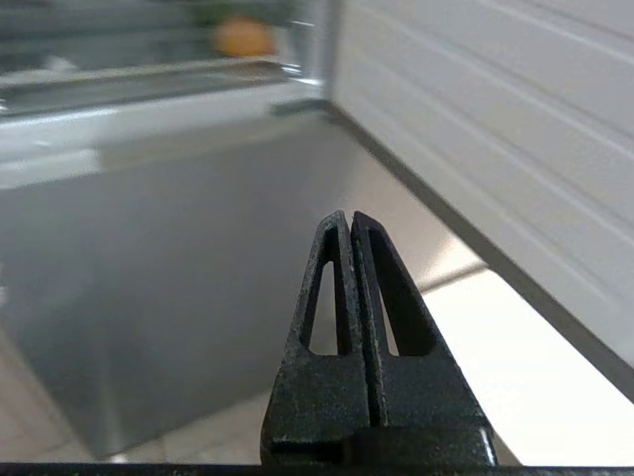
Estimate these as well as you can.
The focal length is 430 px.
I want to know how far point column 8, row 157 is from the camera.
55.4 cm
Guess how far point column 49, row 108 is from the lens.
57.5 cm
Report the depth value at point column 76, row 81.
59.1 cm
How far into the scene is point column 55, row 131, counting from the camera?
55.7 cm
